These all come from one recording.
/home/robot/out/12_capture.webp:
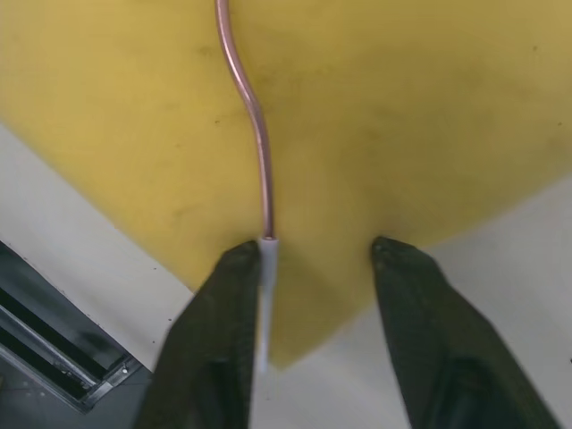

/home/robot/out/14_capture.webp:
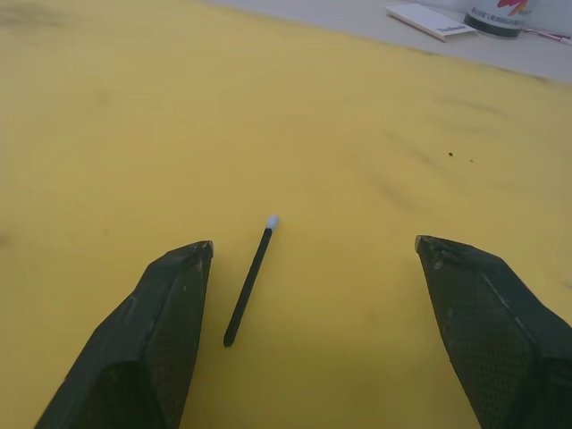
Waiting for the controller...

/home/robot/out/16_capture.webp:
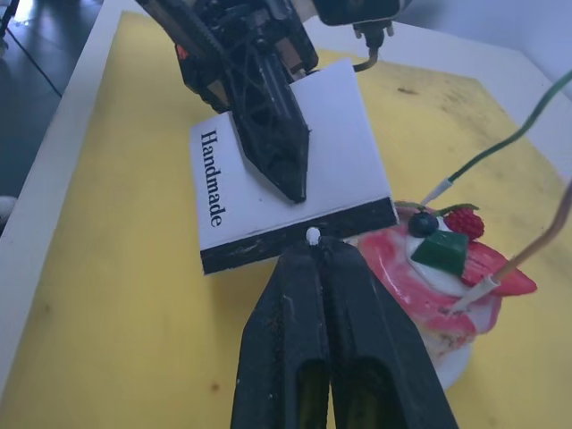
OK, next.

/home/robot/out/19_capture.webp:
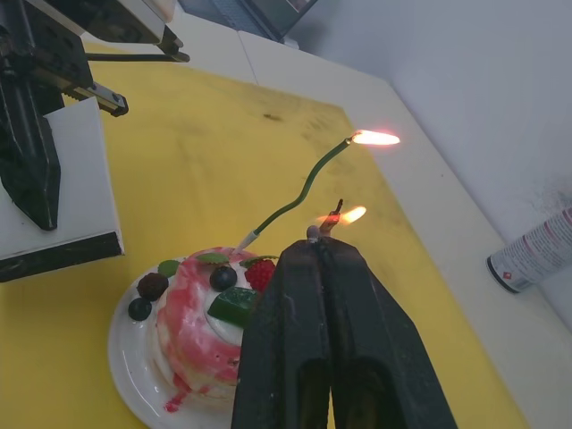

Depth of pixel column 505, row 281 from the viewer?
50.9 centimeters
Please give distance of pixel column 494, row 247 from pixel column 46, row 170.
63.0 centimeters
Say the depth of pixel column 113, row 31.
19.1 centimeters
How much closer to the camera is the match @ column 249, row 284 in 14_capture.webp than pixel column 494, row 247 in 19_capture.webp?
47.7 centimeters
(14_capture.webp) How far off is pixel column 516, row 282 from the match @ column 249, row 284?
6.9 centimeters
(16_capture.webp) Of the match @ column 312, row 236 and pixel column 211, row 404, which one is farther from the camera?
pixel column 211, row 404
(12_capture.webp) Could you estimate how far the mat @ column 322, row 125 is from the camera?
8.6 centimeters
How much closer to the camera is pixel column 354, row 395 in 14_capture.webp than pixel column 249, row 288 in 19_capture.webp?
10.1 centimeters
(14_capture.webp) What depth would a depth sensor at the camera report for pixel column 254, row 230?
13.0 centimeters
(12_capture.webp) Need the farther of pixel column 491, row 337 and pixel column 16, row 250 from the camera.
pixel column 16, row 250
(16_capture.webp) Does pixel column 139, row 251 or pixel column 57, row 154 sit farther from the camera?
pixel column 57, row 154
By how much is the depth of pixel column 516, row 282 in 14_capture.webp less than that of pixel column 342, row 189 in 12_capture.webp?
2.2 centimeters
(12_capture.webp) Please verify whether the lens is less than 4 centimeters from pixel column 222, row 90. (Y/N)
N
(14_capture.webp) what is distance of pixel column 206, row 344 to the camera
9.5 centimeters
